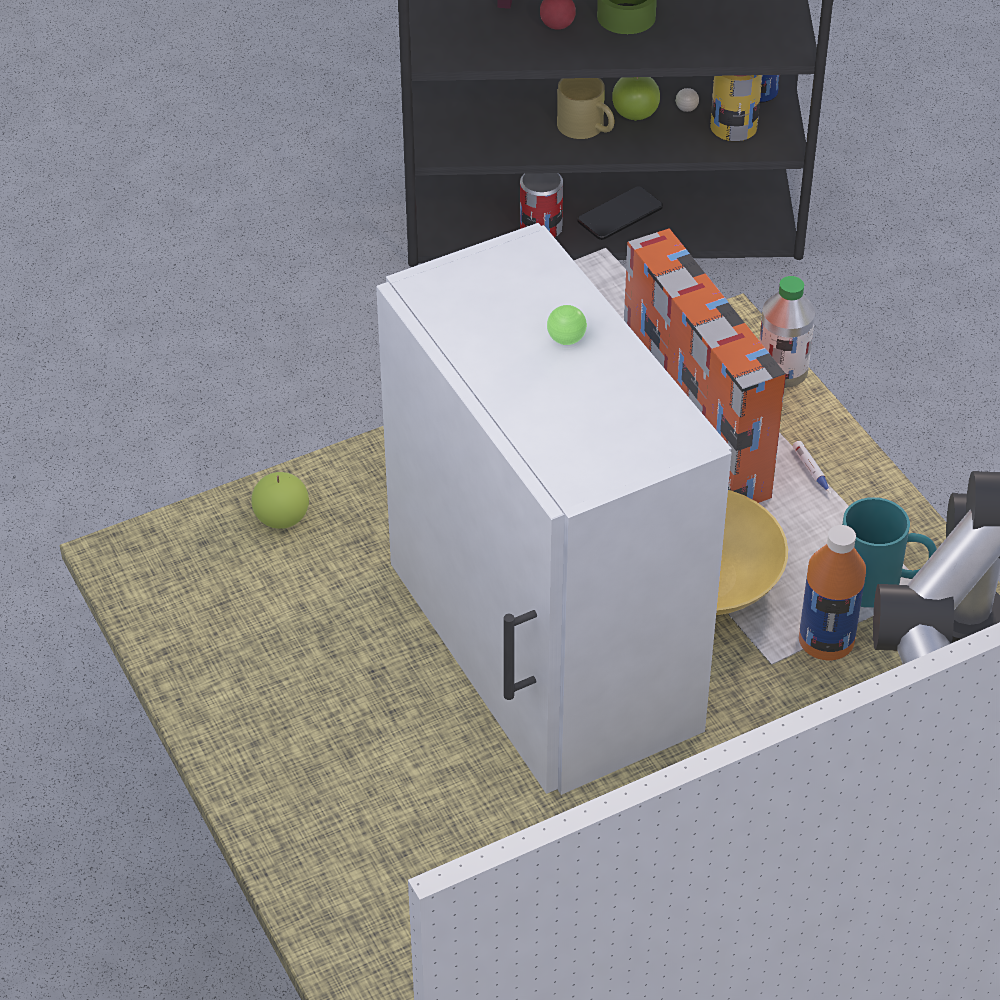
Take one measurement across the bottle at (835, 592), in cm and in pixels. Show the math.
True size ≈ 6.1 cm
Edge pixels: (805, 588), (861, 596)
Size in pixels = √((861 - 805)² + (596 - 588)²) = 57 px
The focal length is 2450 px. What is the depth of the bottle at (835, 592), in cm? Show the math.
Depth = focal length × true size / size in pixels = 2450 × 6.1 / 57 = 262.2 cm
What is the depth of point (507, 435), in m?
2.391
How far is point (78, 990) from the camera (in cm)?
326.0
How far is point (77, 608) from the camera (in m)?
3.718
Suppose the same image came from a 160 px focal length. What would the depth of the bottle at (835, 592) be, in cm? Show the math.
Depth = focal length × true size / size in pixels = 160 × 6.1 / 57 = 17.1 cm
